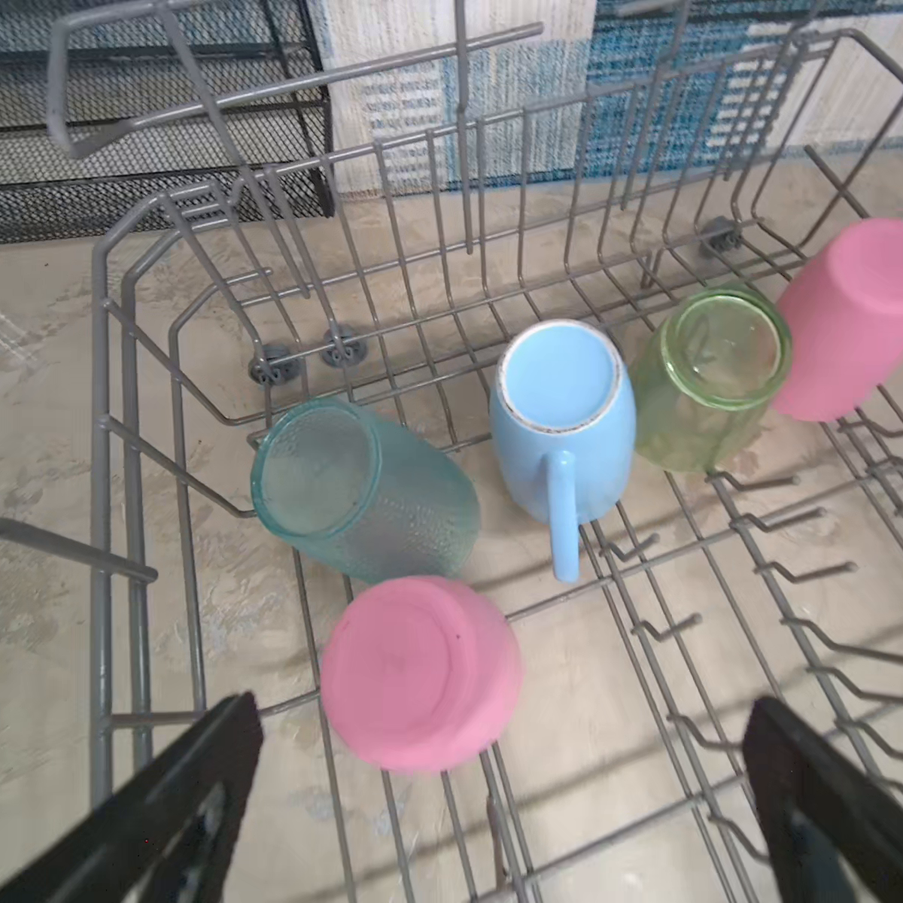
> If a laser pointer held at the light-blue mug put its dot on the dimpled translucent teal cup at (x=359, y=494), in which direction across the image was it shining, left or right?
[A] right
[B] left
[B]
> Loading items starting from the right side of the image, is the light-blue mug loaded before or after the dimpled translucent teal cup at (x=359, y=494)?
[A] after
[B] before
[B]
